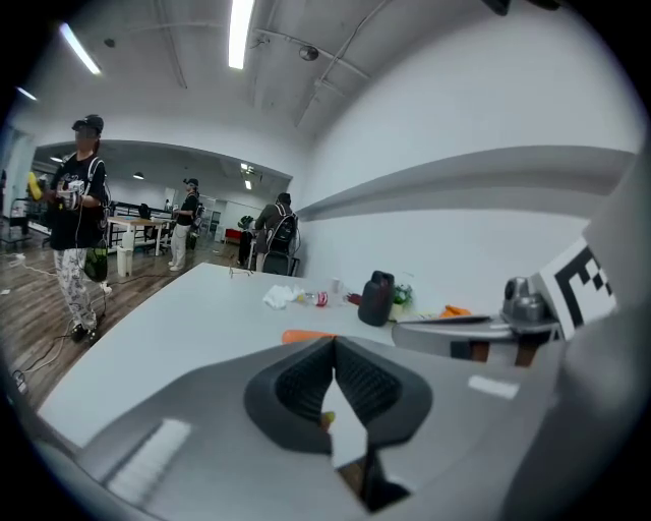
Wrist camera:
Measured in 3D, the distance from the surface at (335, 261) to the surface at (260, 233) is 0.90 m.
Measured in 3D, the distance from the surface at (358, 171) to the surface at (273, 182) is 3.98 m.
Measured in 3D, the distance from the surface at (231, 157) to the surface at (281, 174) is 0.89 m.
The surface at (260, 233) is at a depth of 1.62 m.
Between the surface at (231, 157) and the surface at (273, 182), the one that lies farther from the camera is the surface at (273, 182).
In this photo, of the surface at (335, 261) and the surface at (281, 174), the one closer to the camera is the surface at (335, 261).
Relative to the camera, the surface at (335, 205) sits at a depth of 1.56 m.
